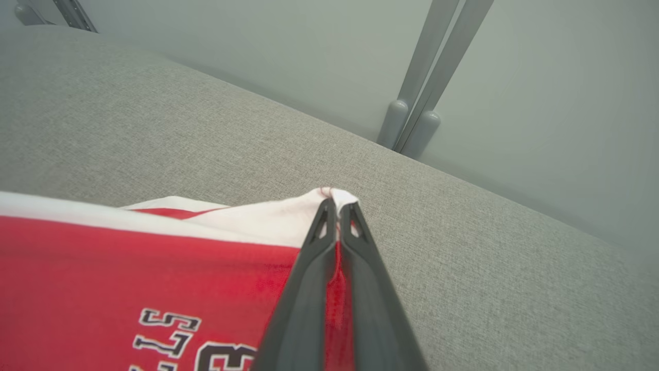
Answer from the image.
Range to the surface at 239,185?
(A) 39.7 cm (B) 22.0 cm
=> (B) 22.0 cm
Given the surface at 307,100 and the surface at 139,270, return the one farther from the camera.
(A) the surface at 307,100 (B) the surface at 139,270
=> (A) the surface at 307,100
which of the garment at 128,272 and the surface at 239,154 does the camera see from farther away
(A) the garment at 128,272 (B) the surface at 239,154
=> (B) the surface at 239,154
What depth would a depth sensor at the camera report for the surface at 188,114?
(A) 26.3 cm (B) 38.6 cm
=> (A) 26.3 cm
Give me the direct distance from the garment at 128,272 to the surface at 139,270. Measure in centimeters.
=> 0.6 cm
